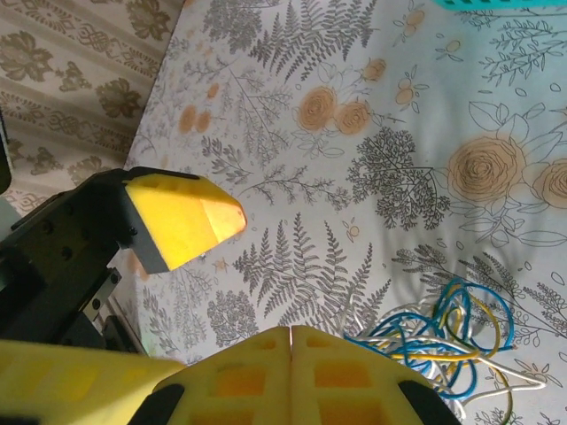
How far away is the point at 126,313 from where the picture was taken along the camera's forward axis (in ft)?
1.496

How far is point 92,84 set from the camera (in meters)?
0.554

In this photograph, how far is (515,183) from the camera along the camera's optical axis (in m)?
0.188

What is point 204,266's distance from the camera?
362 mm

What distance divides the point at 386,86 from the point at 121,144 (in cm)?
51.7

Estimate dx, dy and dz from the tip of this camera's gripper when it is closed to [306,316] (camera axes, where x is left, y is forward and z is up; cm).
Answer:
(-1.5, 17.0, -4.4)

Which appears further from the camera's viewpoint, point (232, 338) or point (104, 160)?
point (104, 160)

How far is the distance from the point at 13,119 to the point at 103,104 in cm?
12.6

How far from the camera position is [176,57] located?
0.506m

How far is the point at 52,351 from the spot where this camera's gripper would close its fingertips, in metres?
0.065

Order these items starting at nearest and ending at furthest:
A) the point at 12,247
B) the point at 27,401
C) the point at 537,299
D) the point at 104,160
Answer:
the point at 27,401
the point at 12,247
the point at 537,299
the point at 104,160

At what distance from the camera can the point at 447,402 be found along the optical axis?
0.620ft

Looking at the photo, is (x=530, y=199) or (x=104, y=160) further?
(x=104, y=160)

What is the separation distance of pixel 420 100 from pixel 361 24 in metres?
0.097

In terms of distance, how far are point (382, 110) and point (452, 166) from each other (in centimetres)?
7.0

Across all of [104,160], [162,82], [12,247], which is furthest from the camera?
[104,160]

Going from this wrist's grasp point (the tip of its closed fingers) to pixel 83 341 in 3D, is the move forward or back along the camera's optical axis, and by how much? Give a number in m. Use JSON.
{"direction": "forward", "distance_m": 0.064}

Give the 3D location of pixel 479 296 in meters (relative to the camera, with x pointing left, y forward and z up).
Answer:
(-0.107, 0.189, -0.046)

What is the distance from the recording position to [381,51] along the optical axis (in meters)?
0.265

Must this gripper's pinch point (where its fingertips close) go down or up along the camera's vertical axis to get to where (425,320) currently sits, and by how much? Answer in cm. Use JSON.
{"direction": "down", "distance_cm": 2.7}

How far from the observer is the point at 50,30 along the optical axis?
49.7 cm

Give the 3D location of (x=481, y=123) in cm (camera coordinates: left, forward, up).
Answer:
(-11.8, 20.6, 5.3)

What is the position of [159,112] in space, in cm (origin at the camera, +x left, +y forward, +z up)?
(18.8, 50.9, 14.7)

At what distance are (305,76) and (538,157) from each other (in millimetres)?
201

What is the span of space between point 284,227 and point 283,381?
0.767ft

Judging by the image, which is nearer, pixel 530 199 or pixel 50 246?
pixel 50 246

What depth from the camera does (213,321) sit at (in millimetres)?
334
